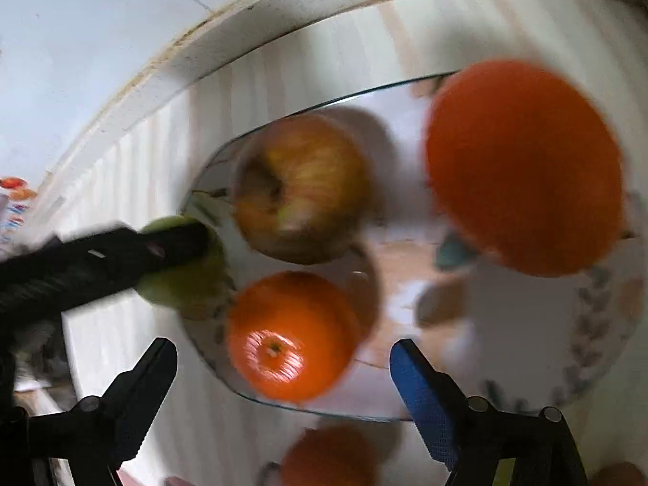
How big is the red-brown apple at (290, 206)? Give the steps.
Real size ≈ 5.8 cm
Edge pixels: (261, 253), (341, 128)
Apparent size = √((341 - 261)² + (253 - 128)²) = 148 px
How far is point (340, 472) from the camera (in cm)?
11.3
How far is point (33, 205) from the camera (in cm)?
41.9
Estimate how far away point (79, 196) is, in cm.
35.4
